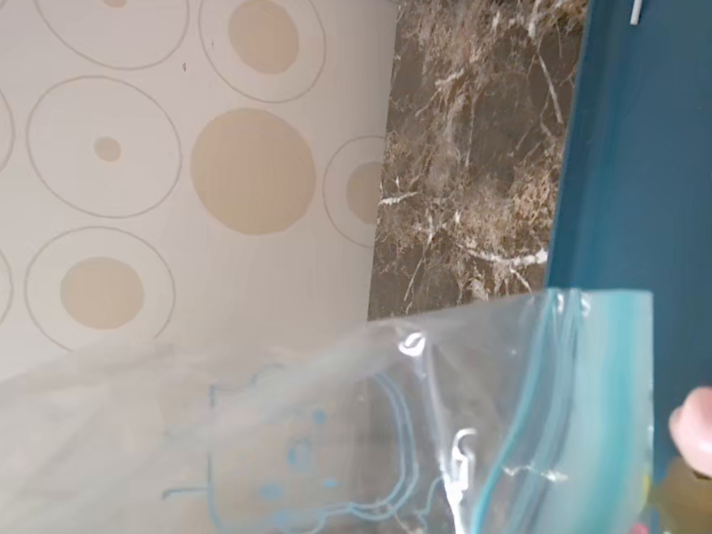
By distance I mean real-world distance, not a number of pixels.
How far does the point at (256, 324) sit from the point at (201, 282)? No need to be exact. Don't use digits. six centimetres
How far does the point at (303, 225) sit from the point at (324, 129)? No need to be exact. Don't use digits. nine centimetres
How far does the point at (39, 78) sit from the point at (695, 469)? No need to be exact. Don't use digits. fifty-two centimetres
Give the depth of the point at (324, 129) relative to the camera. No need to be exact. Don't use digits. fifty-five centimetres
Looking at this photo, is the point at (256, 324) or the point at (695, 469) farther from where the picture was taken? the point at (256, 324)
